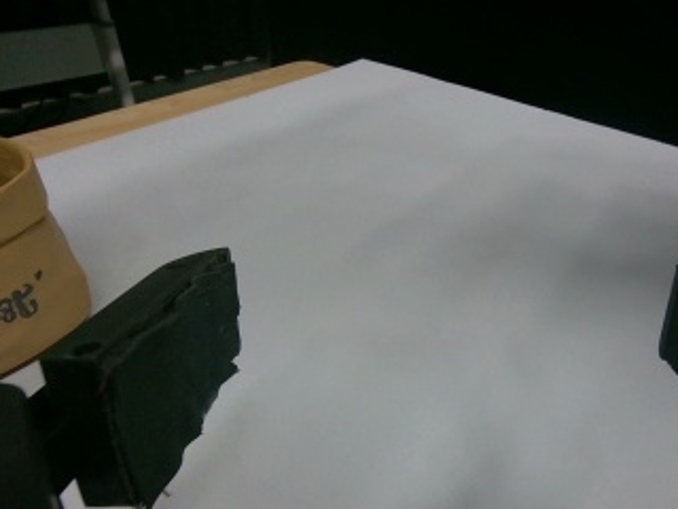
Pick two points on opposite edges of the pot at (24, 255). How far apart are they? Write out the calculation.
True size ≈ 8.9 cm
Edges: (24, 147), (24, 363)
Apparent size = 363 - 147 = 216 px
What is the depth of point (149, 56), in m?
2.072
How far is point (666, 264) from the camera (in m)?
0.304
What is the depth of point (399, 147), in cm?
40.4
